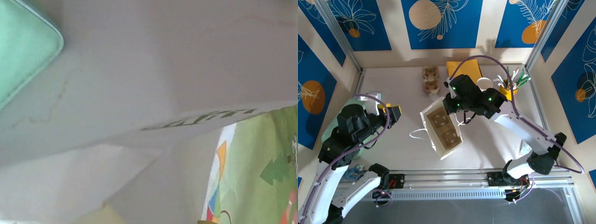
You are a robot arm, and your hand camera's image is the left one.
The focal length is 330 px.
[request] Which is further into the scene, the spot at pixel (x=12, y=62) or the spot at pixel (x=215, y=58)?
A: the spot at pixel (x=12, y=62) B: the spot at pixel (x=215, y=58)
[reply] A: the spot at pixel (x=12, y=62)
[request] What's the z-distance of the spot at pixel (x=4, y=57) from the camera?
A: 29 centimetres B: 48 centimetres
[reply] B: 48 centimetres
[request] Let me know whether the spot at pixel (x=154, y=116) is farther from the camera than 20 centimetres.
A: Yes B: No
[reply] A: Yes
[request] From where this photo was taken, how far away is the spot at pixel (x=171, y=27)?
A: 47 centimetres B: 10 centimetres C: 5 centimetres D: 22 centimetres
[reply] A: 47 centimetres
